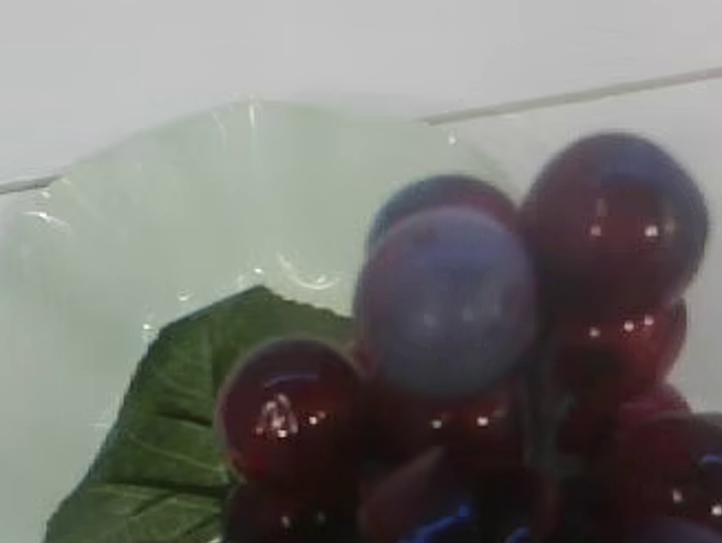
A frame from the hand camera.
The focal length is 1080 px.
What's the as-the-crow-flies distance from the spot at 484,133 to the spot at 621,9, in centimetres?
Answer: 8.8 centimetres
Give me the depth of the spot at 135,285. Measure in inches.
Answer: 14.9 inches
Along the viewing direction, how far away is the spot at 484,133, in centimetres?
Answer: 44.2 centimetres
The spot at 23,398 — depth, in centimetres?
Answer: 35.1 centimetres
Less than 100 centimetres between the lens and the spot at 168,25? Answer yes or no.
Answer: yes
